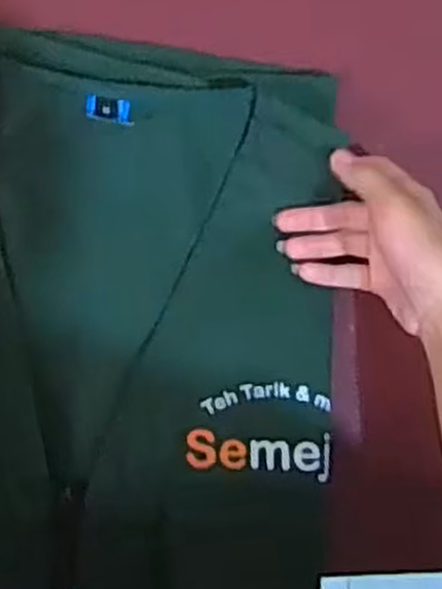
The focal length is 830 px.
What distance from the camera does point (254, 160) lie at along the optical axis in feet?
1.631

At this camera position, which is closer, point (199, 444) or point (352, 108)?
point (199, 444)

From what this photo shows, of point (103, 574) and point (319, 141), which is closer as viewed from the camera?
point (103, 574)

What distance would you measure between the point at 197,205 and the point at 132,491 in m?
0.170

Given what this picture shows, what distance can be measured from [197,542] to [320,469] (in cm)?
8.1

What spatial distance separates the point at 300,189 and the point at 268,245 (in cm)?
3.8

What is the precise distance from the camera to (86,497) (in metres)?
0.449

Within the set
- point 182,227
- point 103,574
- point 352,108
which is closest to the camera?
point 103,574

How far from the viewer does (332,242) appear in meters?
0.508

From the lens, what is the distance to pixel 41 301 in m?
0.465

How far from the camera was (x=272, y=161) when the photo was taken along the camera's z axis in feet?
1.637

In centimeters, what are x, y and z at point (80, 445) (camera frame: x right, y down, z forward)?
(-7.8, 8.4, 45.5)

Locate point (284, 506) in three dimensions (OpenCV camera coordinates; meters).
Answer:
(0.035, 0.119, 0.472)

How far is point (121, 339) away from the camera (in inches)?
18.76

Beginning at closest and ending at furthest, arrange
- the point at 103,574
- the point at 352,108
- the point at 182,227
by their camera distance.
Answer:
the point at 103,574 < the point at 182,227 < the point at 352,108

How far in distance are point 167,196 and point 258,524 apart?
19.6cm

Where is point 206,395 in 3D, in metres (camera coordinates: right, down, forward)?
(-0.009, 0.059, 0.482)

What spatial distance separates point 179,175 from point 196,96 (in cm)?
4.6

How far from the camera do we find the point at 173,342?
1.591 ft

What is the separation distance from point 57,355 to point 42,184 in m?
0.098

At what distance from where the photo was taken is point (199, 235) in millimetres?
495

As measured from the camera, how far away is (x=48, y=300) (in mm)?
466

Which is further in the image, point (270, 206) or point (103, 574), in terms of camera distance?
point (270, 206)
